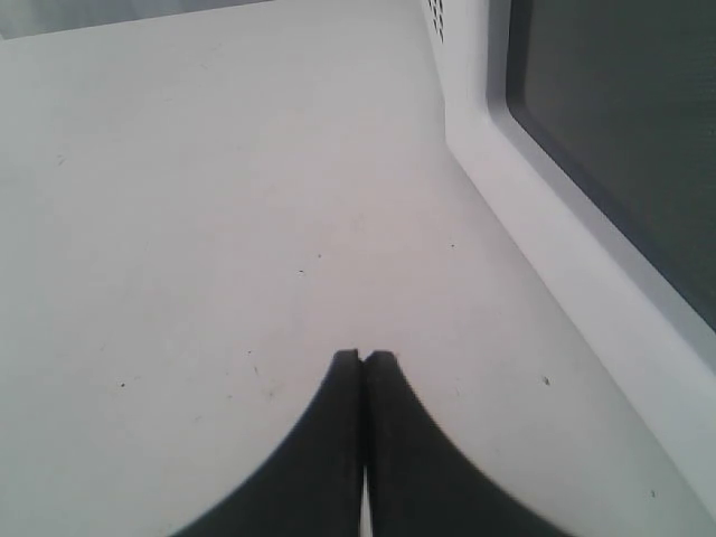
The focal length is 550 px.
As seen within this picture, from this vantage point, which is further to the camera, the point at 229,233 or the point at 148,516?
the point at 229,233

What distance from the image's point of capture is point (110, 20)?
2.174ft

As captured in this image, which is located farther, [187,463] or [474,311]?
[474,311]

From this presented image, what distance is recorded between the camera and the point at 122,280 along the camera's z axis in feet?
1.00

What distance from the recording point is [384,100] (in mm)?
435

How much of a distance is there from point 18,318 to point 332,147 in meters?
0.22

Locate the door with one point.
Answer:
[605, 112]

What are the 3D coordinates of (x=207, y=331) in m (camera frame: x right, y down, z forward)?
(-0.073, 0.043, 0.271)

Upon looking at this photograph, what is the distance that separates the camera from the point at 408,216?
0.32 metres

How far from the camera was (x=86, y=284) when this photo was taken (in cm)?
30.5

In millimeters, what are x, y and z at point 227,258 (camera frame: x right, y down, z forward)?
(-72, 9, 311)

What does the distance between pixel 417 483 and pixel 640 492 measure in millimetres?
167

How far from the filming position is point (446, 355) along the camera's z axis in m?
0.25

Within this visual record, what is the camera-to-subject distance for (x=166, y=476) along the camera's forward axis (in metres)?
0.22

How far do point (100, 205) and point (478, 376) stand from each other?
0.27 m

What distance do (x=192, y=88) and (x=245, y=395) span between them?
0.33 m

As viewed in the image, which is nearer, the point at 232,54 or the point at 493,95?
the point at 493,95

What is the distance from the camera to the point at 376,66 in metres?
0.48
